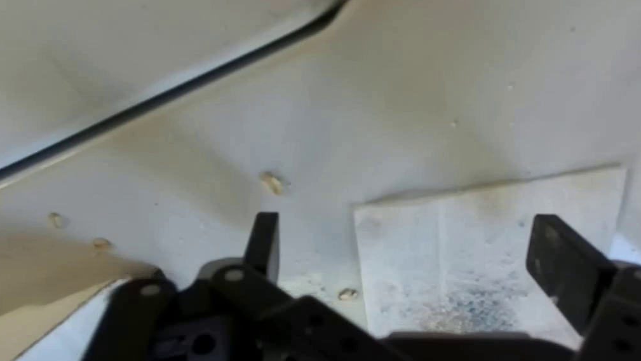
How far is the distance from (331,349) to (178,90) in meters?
0.097

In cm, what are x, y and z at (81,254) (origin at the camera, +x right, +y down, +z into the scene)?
(-8.7, 2.7, 16.9)

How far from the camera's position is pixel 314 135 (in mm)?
153

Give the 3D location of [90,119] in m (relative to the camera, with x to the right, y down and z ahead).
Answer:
(-0.072, -0.019, 0.146)

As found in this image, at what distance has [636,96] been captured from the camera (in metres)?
0.156

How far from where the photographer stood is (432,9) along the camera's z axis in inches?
5.41

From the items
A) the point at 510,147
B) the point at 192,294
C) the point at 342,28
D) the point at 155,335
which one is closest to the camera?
the point at 155,335

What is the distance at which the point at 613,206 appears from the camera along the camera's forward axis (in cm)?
17.6

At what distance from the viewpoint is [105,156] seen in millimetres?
151

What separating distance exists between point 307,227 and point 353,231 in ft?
0.057

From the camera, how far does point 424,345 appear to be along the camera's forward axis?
0.094m

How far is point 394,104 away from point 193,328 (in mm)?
90

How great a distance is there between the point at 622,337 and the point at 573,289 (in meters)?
0.049

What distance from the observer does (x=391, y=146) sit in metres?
0.157

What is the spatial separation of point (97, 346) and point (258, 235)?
5.7cm

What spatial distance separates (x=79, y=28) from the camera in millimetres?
131

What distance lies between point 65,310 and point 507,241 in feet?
0.527

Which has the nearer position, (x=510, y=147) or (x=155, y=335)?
(x=155, y=335)

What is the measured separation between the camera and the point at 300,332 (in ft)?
0.287

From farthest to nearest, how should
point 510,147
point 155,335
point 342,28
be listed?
point 510,147 > point 342,28 > point 155,335

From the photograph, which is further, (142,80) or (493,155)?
(493,155)

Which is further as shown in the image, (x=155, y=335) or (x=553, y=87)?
(x=553, y=87)

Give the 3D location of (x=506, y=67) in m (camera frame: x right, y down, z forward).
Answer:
(0.058, -0.036, 0.147)
